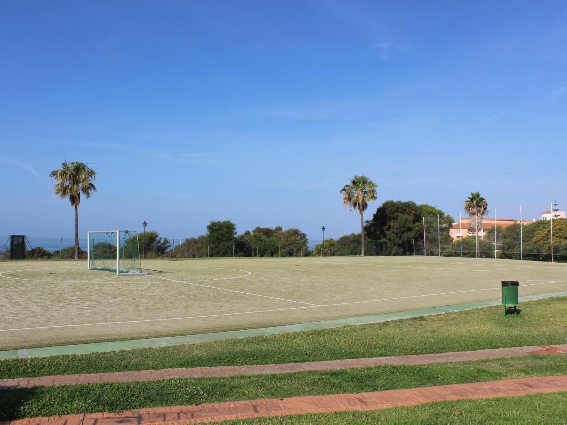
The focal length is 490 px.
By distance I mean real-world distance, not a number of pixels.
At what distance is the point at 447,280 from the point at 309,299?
878cm

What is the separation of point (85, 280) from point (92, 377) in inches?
561

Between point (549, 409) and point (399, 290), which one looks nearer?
point (549, 409)

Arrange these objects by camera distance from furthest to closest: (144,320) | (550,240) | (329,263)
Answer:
1. (550,240)
2. (329,263)
3. (144,320)

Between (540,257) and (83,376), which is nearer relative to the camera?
(83,376)

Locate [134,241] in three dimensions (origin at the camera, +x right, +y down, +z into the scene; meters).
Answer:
(-7.56, 1.49, 24.88)

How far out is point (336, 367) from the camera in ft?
20.7

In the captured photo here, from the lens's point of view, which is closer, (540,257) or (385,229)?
(540,257)

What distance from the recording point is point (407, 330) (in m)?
9.18

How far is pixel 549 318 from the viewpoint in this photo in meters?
10.5

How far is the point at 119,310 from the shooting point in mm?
11417

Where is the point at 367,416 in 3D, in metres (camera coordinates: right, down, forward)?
(0.76, 1.85, 4.49)

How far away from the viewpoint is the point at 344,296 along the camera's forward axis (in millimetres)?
14710

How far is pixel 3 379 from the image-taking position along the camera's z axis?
212 inches

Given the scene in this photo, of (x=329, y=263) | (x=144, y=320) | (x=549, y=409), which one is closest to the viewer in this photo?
(x=549, y=409)

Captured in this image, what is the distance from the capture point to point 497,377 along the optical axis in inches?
233

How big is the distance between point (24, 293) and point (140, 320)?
20.2 ft

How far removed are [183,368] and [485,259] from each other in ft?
132

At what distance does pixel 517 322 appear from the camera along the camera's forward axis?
32.8ft

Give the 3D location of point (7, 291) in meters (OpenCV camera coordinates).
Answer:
(-8.26, 2.38, 14.64)

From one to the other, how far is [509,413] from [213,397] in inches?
110

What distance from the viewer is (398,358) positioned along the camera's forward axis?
274 inches

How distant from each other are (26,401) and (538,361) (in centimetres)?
629
